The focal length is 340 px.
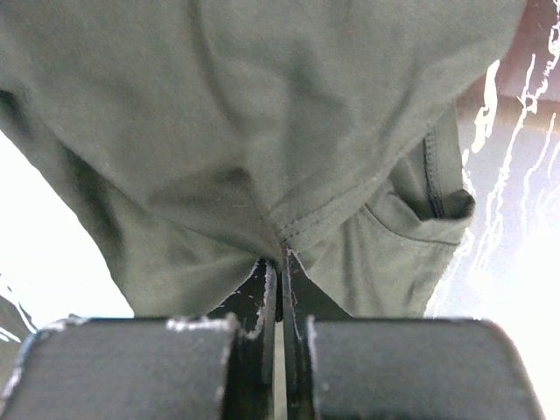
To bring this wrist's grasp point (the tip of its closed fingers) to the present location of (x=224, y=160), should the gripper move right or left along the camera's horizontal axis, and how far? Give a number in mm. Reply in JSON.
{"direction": "left", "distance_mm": 19}

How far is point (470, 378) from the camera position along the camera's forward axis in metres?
0.031

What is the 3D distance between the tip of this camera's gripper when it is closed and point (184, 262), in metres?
0.041

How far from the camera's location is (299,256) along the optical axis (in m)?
0.150

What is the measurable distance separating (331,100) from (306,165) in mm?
26

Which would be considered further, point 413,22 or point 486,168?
point 486,168

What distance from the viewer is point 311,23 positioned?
11.4 centimetres

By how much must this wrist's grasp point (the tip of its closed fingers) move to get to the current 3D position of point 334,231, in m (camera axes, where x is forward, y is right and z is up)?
(0.007, 0.025, 0.011)

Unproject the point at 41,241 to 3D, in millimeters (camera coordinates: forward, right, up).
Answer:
(112, -80, -9)

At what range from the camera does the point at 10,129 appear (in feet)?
0.313

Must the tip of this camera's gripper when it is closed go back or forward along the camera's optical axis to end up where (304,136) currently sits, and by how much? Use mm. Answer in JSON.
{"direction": "back", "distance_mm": 19}

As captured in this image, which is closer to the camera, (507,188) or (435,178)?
(435,178)

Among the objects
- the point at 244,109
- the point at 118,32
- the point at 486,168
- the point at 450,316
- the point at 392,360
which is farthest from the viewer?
the point at 450,316

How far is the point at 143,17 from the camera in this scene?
3.78 inches

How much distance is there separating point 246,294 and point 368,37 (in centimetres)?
9.9

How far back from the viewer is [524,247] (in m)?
0.256

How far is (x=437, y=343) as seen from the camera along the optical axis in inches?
1.28

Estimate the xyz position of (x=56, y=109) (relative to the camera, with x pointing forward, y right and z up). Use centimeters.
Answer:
(9.3, -6.3, 2.9)

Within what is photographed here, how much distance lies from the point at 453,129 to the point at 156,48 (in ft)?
0.450

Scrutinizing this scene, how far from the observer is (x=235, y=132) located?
0.119 meters

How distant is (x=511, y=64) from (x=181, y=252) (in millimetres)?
192

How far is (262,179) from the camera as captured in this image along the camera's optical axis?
12.9 centimetres

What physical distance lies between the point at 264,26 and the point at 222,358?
0.107 meters

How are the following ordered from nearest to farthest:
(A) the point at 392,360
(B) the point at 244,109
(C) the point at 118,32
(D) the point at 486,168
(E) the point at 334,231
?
(A) the point at 392,360 → (C) the point at 118,32 → (B) the point at 244,109 → (E) the point at 334,231 → (D) the point at 486,168

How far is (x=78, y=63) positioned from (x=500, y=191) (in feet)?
0.759

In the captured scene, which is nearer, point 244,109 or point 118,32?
point 118,32

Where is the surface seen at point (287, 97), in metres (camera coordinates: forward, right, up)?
(0.123, 0.001, 0.042)
